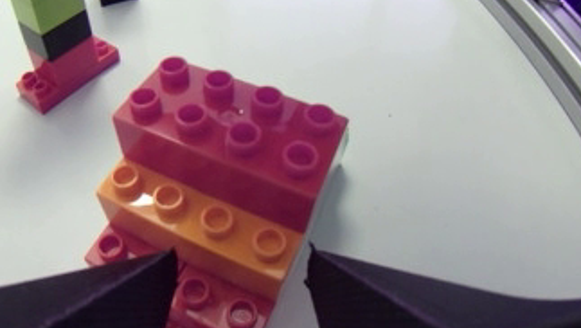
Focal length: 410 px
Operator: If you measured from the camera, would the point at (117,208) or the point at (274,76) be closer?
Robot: the point at (117,208)
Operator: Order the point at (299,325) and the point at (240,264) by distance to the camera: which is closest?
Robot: the point at (240,264)
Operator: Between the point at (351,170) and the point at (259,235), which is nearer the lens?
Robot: the point at (259,235)
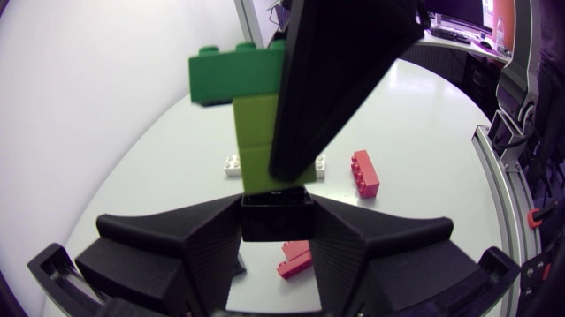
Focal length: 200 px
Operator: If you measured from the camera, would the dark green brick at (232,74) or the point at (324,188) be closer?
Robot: the dark green brick at (232,74)
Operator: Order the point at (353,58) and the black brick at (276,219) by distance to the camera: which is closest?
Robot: the point at (353,58)
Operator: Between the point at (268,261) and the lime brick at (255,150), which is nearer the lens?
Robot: the lime brick at (255,150)
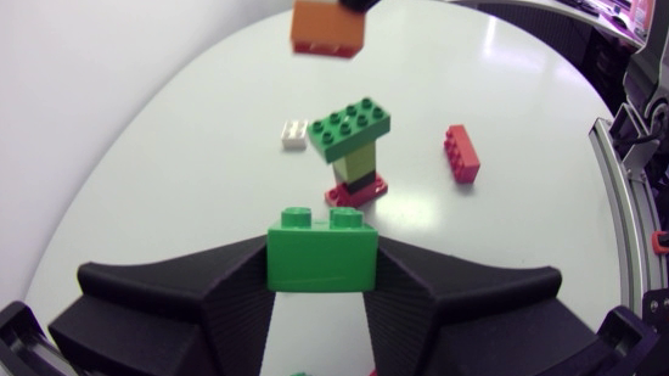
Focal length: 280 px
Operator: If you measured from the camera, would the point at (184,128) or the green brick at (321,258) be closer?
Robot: the green brick at (321,258)
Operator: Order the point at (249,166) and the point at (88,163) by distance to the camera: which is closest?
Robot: the point at (249,166)
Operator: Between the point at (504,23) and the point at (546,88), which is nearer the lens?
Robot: the point at (546,88)
